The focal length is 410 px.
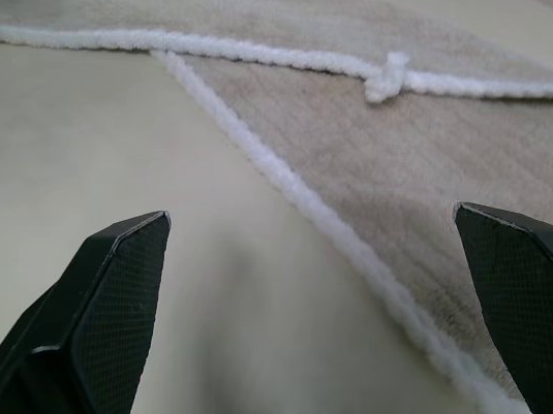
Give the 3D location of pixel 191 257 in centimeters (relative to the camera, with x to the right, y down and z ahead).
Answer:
(-2.9, 1.7, 13.9)

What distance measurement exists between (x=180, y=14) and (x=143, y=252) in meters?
0.202

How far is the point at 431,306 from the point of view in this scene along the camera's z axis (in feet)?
0.450

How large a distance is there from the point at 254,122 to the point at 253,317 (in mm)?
94

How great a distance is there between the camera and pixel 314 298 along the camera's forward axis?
136 millimetres

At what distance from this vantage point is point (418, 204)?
0.543ft

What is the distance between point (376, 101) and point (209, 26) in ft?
0.352

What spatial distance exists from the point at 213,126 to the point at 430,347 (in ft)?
0.406

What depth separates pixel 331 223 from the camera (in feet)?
0.510

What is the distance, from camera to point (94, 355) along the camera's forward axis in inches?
2.43

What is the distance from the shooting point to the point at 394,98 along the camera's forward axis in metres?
0.213

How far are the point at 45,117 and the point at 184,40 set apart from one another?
8.4 cm

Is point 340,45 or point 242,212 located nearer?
point 242,212

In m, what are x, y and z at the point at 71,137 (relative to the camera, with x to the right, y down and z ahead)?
(-0.084, -0.028, 0.165)

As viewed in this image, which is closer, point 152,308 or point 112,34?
point 152,308

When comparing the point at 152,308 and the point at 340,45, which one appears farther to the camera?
the point at 340,45

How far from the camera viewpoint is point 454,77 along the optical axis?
232mm

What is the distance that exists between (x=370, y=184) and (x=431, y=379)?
0.078 meters

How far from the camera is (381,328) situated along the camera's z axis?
13.1 cm

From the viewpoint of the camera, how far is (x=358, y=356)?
125 millimetres

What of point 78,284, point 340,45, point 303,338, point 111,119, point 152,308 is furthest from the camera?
point 340,45

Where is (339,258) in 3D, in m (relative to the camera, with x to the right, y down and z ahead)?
(0.022, 0.018, 0.146)

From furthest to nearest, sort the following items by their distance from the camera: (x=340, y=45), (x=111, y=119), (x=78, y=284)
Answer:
(x=340, y=45) → (x=111, y=119) → (x=78, y=284)
